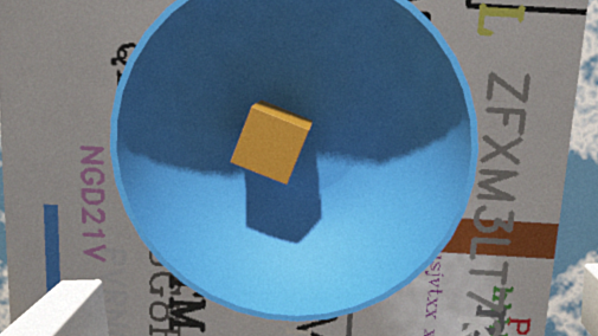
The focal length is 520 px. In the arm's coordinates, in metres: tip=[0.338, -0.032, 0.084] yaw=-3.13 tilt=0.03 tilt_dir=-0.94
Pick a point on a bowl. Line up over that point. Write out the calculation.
Bowl: pixel (352, 162)
Going straight down, the gripper lands at: (343, 137)
Gap right in the image ≈ 0.004 m
Gap up in the image ≈ -0.014 m
Image right, in the arm's axes = (cos(yaw), sin(yaw)) = (cos(-3.13), sin(-3.13)) = (-1.000, -0.012)
Image up, in the arm's axes = (-sin(yaw), cos(yaw)) = (0.012, -1.000)
Move = gap right × image right + gap up × image up = 0.004 × (-1.000, -0.012) + (-0.014) × (0.012, -1.000) = (-0.004, 0.014) m
New position = tip + move = (0.338, -0.032) + (-0.004, 0.014) = (0.334, -0.018) m
Length of the move = √((-0.004)² + 0.014²) = 0.015 m
Lined up to begin with (within 0.02 m)? 0.015 < 0.02, so yes
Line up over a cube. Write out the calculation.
Cube: pixel (271, 141)
Going straight down, the gripper lands at: (343, 137)
Gap right in the image ≈ -0.035 m
Gap up in the image ≈ 0.005 m
Image right, in the arm's axes = (cos(yaw), sin(yaw)) = (cos(-3.13), sin(-3.13)) = (-1.000, -0.012)
Image up, in the arm's axes = (-sin(yaw), cos(yaw)) = (0.012, -1.000)
Move = gap right × image right + gap up × image up = -0.035 × (-1.000, -0.012) + 0.005 × (0.012, -1.000) = (0.035, -0.005) m
New position = tip + move = (0.338, -0.032) + (0.035, -0.005) = (0.373, -0.037) m
Length of the move = √(0.035² + (-0.005)²) = 0.035 m
Lined up to begin with (within 0.02 m)? 0.035 ≥ 0.02, so no
